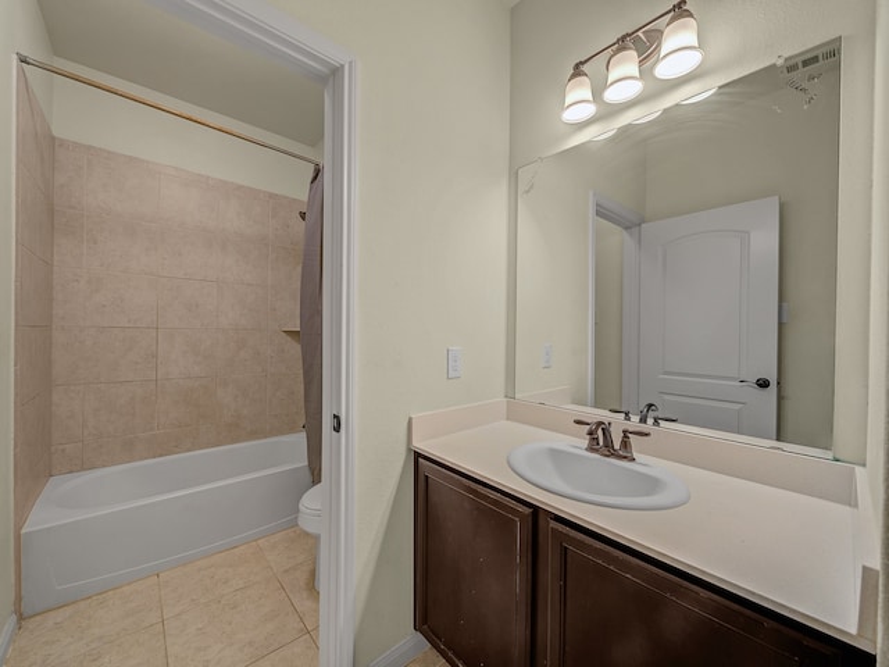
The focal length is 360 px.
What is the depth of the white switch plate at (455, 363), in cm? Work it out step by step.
Opposite edges: (454, 347), (454, 379)
True size ≈ 12.8 cm
Size in pixels = 379 - 347 = 32 px
Distance = focal length · true size / size in pixels = 360 · 12.8 / 32 = 144.0 cm
